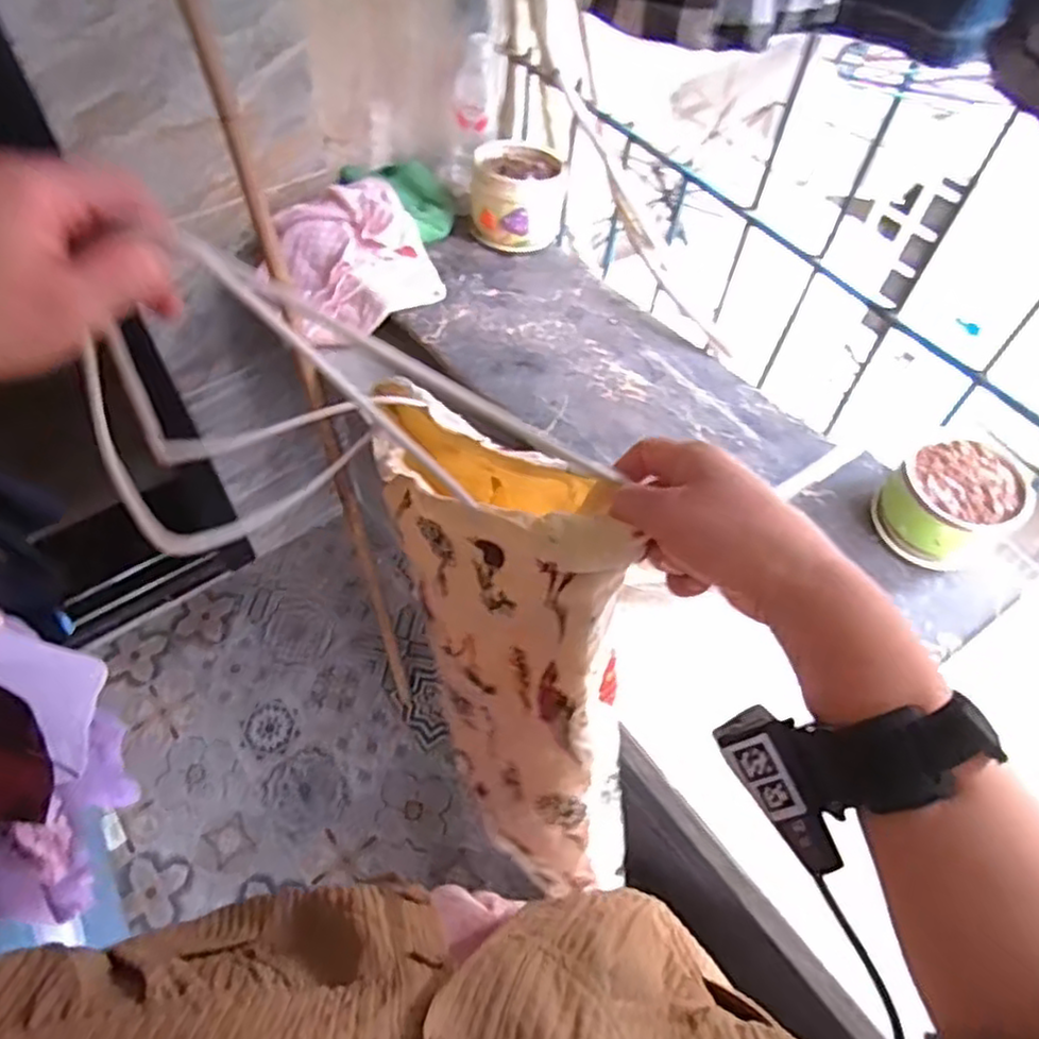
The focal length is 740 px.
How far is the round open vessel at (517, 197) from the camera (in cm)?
114.8
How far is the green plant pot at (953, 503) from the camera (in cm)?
82.5
